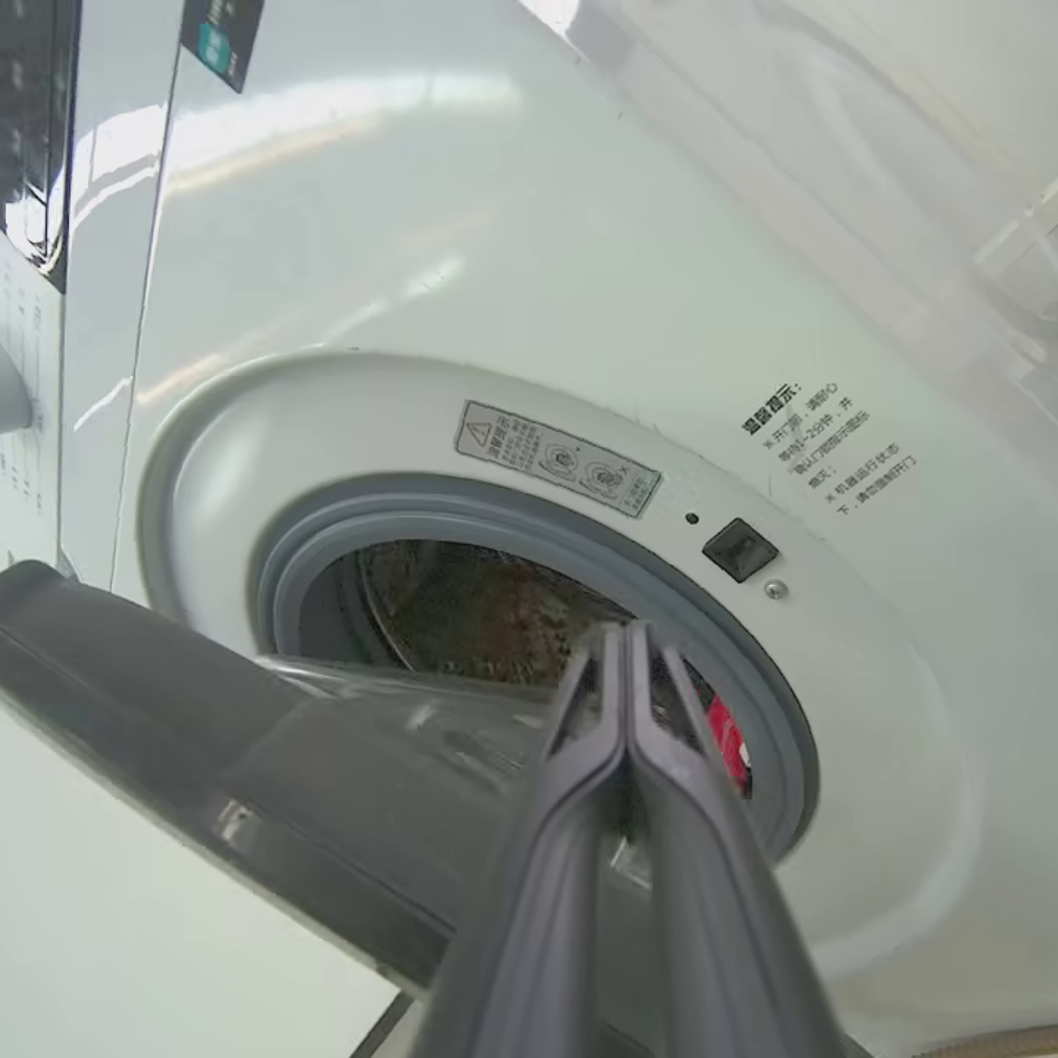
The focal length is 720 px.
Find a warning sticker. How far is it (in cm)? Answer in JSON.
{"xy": [504, 438], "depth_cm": 26.1}
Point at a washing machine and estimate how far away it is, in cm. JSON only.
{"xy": [491, 335], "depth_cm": 21.9}
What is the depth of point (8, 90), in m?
0.220
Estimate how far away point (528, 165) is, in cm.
18.4
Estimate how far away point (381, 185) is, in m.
0.200
